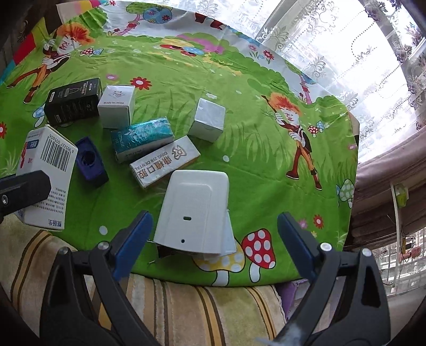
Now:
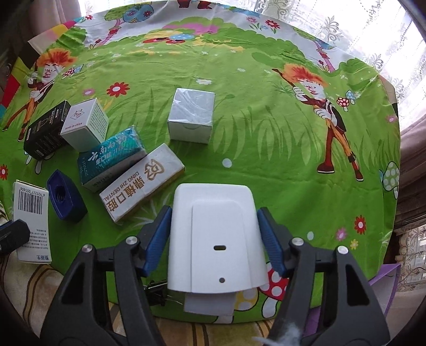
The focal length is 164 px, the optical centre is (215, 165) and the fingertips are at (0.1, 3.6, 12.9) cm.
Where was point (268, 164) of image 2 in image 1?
[252, 164]
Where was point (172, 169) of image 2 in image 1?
[192, 154]
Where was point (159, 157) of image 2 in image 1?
[183, 145]
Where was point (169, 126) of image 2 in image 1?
[193, 124]
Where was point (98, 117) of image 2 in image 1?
[132, 102]
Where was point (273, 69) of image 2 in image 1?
[262, 95]
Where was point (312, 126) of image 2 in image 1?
[285, 144]
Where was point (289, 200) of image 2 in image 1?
[265, 191]
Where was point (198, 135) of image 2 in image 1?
[210, 135]
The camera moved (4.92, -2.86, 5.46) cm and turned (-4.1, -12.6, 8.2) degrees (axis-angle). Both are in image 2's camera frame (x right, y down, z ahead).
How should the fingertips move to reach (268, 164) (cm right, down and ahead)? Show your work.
In image 1: (252, 164)
Lens distortion: small
Without the rotation = (252, 164) rotated by (4.1, 12.6, -8.2) degrees = (291, 143)
Disparity in x = 291 - 268 = 23 px
Pixels from centre = 291 - 215 = 76 px
Depth = (focal length × move right - pixels from centre × move ahead) / disparity = (164 × 4.92 - 76 × 5.46) / 23 = (806.88 - 414.96) / 23 = 391.92 / 23 = 17.0 cm
Right of the camera ≈ 5.7 cm
Down from the camera ≈ -0.1 cm
Offset = (right, down, depth) - fingertips = (5.7, -0.1, 17.0) - (0.1, 3.6, 12.9) = (5.6, -3.7, 4.1) cm
Would the fingertips close on that exact spot? no
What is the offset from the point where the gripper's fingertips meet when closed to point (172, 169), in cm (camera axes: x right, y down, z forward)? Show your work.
In image 1: (192, 154)
Lens distortion: small
Without the rotation = (192, 154) rotated by (4.1, 12.6, -8.2) degrees = (226, 143)
Disparity in x = 226 - 172 = 54 px
Pixels from centre = 226 - 215 = 11 px
Depth = (focal length × move right - pixels from centre × move ahead) / disparity = (164 × 4.92 - 11 × 5.46) / 54 = (806.88 - 60.06) / 54 = 746.82 / 54 = 13.8 cm
Right of the camera = (x - centre x) × depth / focal length = (172 - 215) × 13.8 / 164 = -3.6 cm
Down from the camera = (y - centre y) × depth / focal length = (169 - 165) × 13.8 / 164 = 0.3 cm
Offset = (right, down, depth) - fingertips = (-3.6, 0.3, 13.8) - (0.1, 3.6, 12.9) = (-3.7, -3.3, 0.9) cm
Would the fingertips close on that exact spot? no
